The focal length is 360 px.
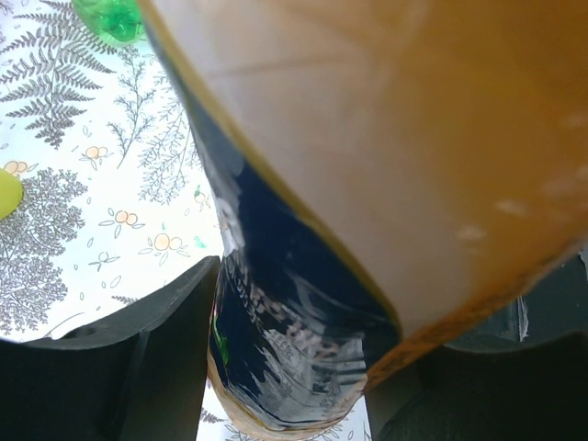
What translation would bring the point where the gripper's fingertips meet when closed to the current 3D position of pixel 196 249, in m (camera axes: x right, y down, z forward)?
(-0.064, 0.001, 0.112)

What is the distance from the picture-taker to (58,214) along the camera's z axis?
26.3 centimetres

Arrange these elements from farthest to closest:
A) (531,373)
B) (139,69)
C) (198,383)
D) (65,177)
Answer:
(139,69), (65,177), (198,383), (531,373)

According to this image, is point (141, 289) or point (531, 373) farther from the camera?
point (141, 289)

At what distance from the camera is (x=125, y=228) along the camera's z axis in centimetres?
26.3

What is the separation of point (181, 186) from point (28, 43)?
0.642 feet

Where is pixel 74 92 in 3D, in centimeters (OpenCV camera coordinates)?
(-17.7, -11.0, 29.7)

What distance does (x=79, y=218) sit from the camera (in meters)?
0.263

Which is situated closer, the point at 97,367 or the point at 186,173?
the point at 97,367

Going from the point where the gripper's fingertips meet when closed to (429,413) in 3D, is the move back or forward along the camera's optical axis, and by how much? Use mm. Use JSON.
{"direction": "back", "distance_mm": 84}

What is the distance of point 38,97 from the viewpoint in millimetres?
293

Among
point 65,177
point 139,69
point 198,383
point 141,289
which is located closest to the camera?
point 198,383

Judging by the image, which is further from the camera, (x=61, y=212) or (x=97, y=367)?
(x=61, y=212)

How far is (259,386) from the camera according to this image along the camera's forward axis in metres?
0.100

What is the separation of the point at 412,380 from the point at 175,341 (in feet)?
0.189

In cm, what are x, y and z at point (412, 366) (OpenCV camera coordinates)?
(2.6, 2.9, 7.4)

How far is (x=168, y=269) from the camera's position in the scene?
0.255 metres

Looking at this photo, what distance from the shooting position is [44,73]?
0.989ft

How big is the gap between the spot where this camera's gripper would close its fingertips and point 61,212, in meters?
0.202

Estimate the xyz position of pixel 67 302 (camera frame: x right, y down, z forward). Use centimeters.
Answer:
(-14.9, 5.4, 24.3)

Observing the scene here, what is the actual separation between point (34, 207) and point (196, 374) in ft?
0.741

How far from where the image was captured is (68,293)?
24.5 centimetres

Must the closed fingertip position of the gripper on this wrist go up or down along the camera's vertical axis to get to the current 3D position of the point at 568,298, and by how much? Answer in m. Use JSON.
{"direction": "down", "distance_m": 0.038}

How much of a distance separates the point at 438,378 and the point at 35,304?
0.268 metres

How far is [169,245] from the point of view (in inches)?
10.27

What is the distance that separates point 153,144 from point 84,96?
0.076 metres
